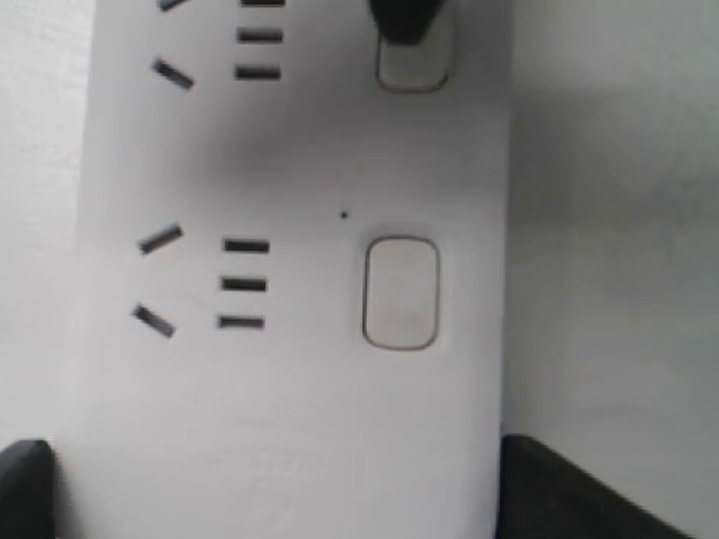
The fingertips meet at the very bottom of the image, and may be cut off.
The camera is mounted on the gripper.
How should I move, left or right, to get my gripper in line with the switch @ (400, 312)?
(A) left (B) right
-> (B) right
